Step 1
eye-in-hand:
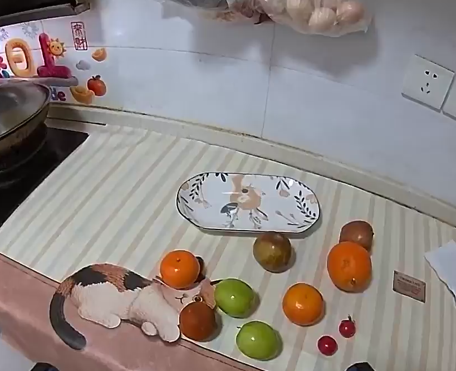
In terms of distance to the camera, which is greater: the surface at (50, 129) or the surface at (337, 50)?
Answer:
The surface at (50, 129)
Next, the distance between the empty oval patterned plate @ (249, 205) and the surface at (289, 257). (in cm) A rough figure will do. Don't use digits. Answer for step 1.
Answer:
Sixteen centimetres
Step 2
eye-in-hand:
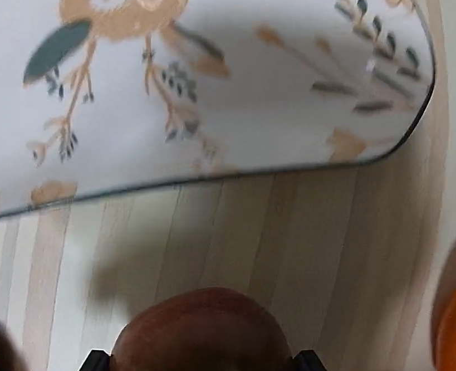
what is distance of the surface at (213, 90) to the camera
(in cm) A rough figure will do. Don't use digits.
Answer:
Thirteen centimetres
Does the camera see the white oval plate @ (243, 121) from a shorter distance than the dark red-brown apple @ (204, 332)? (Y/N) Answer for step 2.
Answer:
N
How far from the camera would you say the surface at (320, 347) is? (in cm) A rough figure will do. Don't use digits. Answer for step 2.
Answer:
Twelve centimetres
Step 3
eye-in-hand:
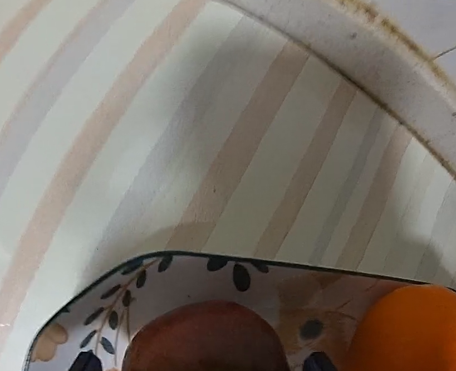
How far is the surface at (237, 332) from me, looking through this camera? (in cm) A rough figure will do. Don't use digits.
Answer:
Ten centimetres
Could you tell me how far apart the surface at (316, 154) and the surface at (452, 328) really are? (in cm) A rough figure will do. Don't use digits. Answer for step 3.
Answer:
Eleven centimetres
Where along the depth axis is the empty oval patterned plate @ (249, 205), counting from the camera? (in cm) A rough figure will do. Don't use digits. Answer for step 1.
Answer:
Sixty-seven centimetres
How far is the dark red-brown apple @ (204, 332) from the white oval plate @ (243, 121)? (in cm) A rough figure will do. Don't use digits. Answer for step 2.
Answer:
Seven centimetres
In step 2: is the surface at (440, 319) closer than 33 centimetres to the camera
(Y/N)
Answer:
Y
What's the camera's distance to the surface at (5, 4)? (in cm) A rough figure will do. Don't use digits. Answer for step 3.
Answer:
Fifteen centimetres
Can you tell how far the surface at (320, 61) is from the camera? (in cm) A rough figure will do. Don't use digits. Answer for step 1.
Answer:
Sixty-three centimetres
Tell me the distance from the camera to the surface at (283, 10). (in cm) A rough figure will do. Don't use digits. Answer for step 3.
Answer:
Seventeen centimetres
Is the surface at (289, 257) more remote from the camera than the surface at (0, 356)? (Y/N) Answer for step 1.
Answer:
N
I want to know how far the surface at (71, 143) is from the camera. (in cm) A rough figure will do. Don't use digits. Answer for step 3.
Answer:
Fifteen centimetres
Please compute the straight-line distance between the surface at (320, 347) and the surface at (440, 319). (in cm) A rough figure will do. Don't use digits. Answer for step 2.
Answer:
Seven centimetres
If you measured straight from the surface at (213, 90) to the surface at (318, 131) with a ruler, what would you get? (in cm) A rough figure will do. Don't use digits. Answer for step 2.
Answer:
Four centimetres
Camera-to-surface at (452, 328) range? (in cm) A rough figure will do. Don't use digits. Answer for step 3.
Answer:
Eleven centimetres
